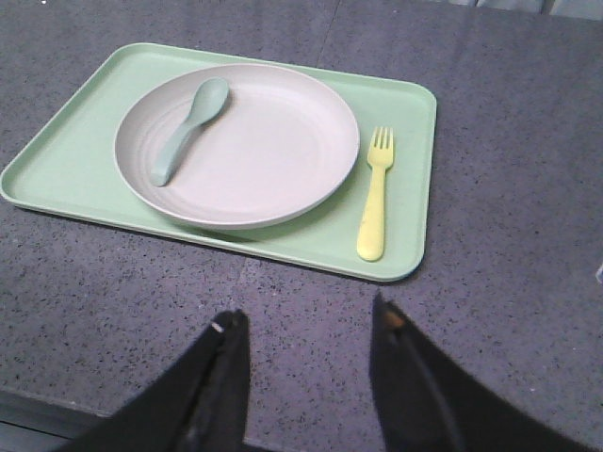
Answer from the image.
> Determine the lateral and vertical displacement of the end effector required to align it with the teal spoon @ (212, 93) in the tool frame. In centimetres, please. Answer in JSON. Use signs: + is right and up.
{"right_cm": -9.7, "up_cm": 1.9}
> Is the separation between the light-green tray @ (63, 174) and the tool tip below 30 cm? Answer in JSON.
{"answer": false}
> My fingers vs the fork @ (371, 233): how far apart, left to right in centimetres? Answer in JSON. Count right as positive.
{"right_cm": 5.5}
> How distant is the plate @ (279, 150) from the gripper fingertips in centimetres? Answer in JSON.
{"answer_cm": 35.6}
